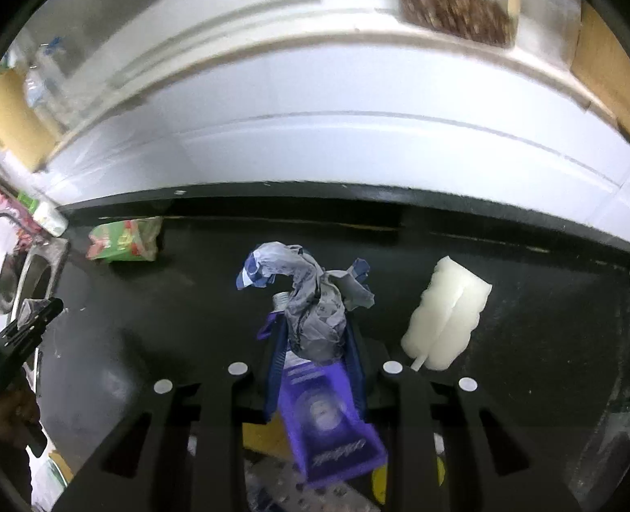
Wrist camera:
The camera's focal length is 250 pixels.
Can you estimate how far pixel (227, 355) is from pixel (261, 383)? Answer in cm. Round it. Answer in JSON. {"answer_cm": 15}
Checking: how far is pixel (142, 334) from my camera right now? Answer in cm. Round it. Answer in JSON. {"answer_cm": 23}
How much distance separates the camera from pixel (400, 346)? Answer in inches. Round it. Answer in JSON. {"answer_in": 7}
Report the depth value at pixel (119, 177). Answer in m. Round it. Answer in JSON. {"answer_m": 0.26}
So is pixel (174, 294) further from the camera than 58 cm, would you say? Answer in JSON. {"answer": false}
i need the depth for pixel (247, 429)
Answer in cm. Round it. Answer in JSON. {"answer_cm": 15}
